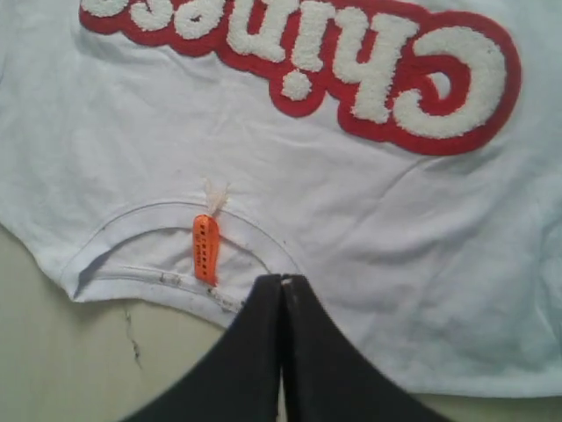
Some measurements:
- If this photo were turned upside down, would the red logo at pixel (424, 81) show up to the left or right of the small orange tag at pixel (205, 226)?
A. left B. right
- A. left
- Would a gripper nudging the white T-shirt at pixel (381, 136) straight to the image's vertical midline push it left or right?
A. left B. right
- A. left
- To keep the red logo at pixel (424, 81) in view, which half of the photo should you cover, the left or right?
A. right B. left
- B. left
